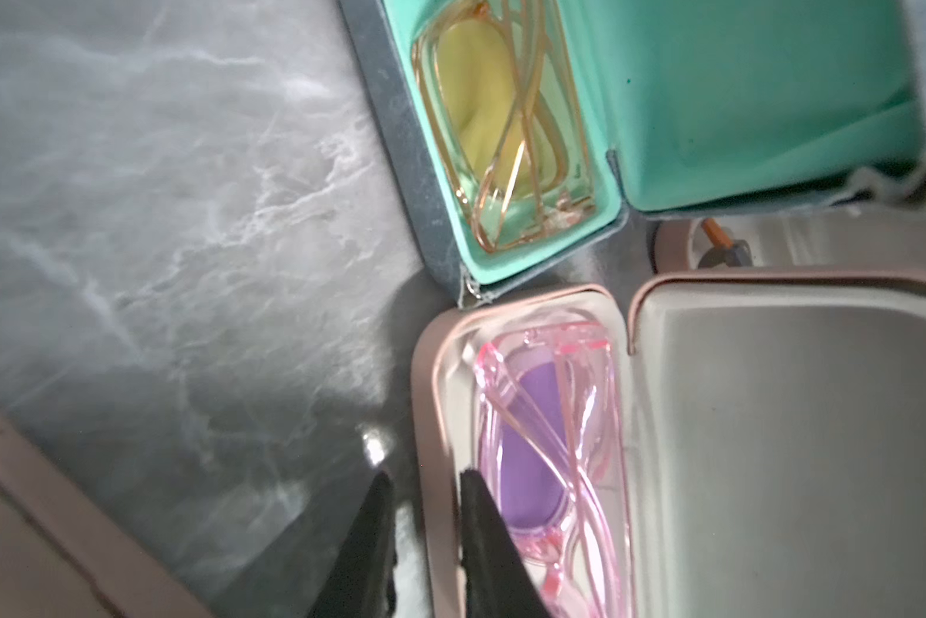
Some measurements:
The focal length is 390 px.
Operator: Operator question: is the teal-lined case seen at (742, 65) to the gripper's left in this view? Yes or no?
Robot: No
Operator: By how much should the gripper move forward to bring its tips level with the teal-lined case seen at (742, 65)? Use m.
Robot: 0.030
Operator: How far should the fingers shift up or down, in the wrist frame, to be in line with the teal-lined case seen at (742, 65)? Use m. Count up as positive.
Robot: +0.086
